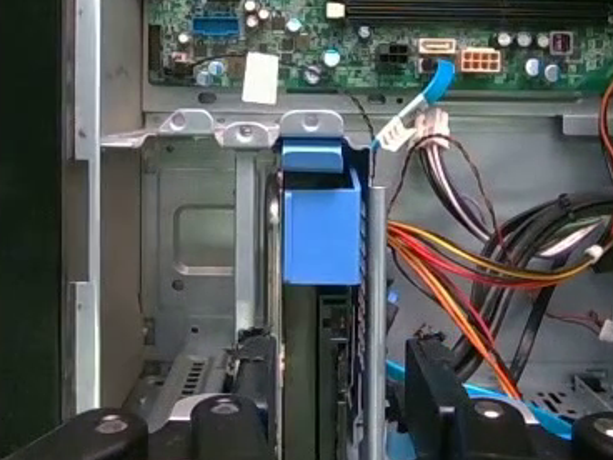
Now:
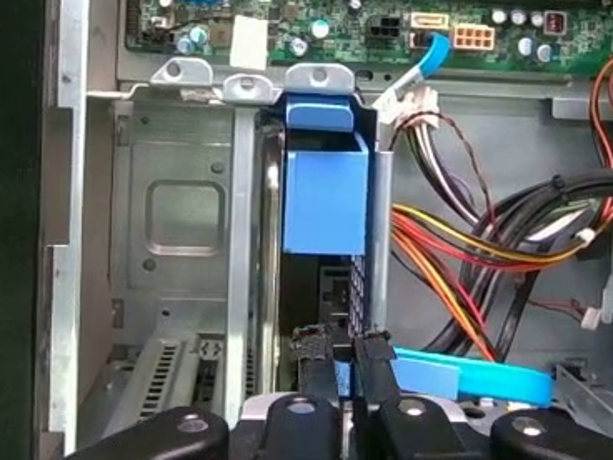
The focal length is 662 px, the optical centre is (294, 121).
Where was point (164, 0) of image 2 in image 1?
[182, 37]
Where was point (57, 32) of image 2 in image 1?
[72, 93]
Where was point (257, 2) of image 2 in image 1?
[271, 34]
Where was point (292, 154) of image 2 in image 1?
[288, 192]
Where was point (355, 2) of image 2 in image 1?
[364, 31]
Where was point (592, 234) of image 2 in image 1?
[600, 250]
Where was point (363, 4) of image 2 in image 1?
[373, 32]
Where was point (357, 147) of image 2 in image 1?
[350, 184]
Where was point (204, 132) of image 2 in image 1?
[224, 159]
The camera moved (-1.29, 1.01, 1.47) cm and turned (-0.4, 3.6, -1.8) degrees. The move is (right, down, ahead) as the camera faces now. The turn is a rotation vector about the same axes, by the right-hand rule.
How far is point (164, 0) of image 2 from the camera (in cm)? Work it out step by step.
Match in image 1: (182, 37)
Lens distortion: small
Without the rotation = (182, 37) rotated by (0.4, -3.6, 1.8) degrees = (141, 27)
Shift in y = 27 - 0 = 27 px
Pixels from centre = 27 - 121 = -94 px
Depth = (focal length × move down - pixels from centre × move ahead) / shift = (662 × 1.01 - (-94) × 1.47) / 27 = (668.62 - (-138.18)) / 27 = 806.8 / 27 = 29.9 cm
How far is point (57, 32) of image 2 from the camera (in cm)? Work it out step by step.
Match in image 1: (72, 93)
Lens distortion: small
Without the rotation = (72, 93) rotated by (0.4, -3.6, 1.8) degrees = (26, 80)
Shift in y = 80 - 32 = 48 px
Pixels from centre = 80 - 121 = -41 px
Depth = (focal length × move down - pixels from centre × move ahead) / shift = (662 × 1.01 - (-41) × 1.47) / 48 = (668.62 - (-60.27)) / 48 = 728.89 / 48 = 15.2 cm
